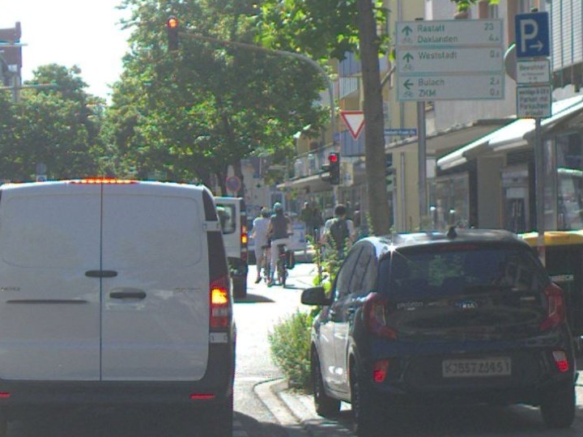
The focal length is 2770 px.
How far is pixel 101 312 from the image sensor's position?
18.7 meters

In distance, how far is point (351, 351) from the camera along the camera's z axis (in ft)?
72.9

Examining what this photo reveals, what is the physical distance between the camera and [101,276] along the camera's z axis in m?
18.8

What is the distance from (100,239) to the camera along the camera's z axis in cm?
1879

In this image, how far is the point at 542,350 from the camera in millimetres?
20007

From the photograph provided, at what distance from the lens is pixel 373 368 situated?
811 inches

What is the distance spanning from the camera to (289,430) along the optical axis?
853 inches

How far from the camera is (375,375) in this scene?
20274mm
